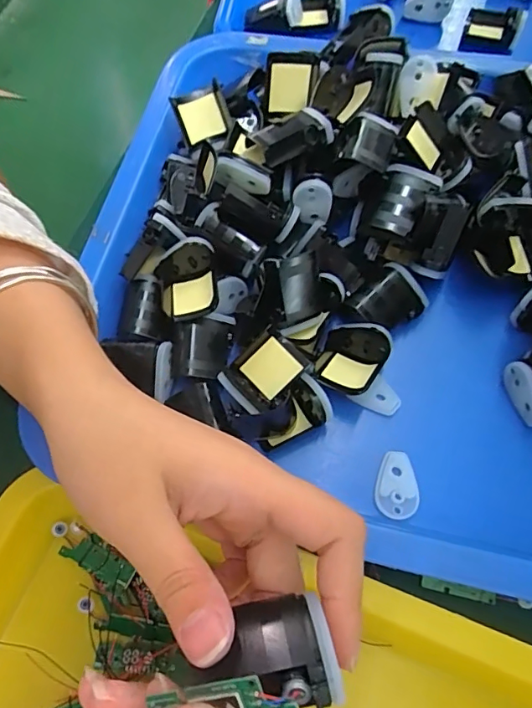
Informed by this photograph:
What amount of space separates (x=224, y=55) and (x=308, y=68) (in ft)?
0.292

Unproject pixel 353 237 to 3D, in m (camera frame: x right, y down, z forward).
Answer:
(0.052, -0.068, 0.315)

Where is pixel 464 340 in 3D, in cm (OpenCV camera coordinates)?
(12.0, -0.6, 31.3)

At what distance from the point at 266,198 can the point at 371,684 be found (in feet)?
0.880

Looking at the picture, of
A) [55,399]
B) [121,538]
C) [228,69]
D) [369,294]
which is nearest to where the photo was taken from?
[121,538]

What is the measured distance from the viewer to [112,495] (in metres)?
0.143

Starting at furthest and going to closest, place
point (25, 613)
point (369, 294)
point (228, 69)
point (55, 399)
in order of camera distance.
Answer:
point (228, 69)
point (369, 294)
point (25, 613)
point (55, 399)

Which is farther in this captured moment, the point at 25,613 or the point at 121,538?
the point at 25,613

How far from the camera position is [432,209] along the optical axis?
0.967 ft

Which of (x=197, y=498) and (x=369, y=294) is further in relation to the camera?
(x=369, y=294)

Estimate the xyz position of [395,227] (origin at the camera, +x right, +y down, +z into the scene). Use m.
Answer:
(0.071, -0.068, 0.292)

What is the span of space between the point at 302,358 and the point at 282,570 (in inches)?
5.22

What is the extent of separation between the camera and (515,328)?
1.008 ft

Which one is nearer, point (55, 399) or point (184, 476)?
point (184, 476)

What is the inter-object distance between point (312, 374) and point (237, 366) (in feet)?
0.136

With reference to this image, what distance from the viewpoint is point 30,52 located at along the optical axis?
1849 millimetres

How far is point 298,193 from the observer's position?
0.976 ft

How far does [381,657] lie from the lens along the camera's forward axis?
8.60 inches

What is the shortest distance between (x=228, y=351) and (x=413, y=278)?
0.379 ft

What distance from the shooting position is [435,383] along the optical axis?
0.308 metres

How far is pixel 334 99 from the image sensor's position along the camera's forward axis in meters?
0.327

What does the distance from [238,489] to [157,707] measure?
0.207ft

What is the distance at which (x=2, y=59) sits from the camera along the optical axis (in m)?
1.790
